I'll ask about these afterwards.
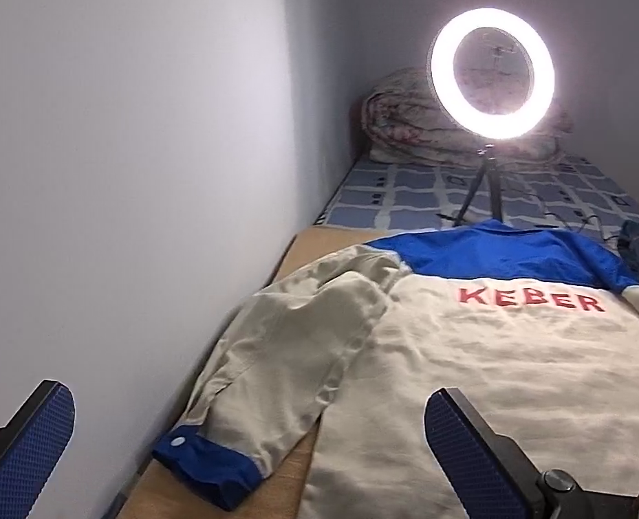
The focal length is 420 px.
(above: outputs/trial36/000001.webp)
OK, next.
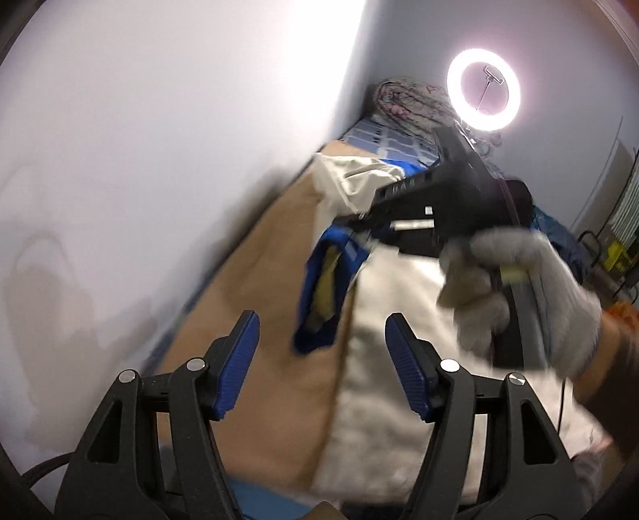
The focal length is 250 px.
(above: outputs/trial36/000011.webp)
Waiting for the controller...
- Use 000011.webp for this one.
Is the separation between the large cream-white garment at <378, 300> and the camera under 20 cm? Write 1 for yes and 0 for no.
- 0
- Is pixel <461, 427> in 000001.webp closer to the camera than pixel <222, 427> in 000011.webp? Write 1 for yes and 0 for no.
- 1
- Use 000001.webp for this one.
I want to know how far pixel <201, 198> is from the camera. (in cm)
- 51.0 cm.
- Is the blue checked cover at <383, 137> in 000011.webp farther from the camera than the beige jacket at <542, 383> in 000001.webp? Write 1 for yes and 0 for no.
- 1
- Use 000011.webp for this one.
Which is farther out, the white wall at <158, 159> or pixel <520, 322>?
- The white wall at <158, 159>.
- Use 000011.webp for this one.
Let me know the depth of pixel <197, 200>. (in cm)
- 22.3 cm.
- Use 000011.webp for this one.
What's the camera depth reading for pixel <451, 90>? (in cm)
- 54.1 cm.
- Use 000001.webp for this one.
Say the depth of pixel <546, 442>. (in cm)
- 39.5 cm.
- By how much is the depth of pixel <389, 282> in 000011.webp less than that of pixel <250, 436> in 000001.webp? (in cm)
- 10.0 cm.
